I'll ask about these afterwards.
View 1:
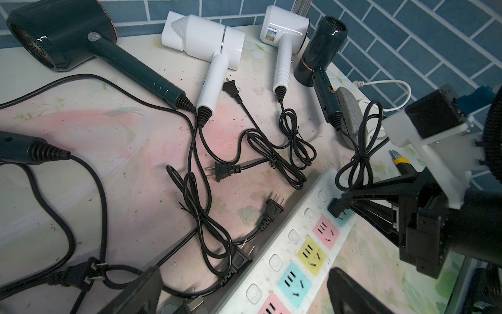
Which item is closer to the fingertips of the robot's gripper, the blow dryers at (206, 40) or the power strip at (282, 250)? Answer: power strip
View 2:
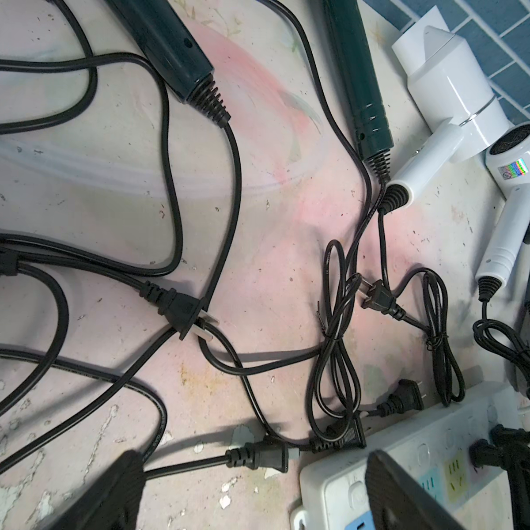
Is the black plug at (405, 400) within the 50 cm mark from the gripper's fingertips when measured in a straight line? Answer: yes
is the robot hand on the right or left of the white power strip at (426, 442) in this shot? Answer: left
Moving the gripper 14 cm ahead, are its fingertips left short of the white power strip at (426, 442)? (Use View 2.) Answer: no
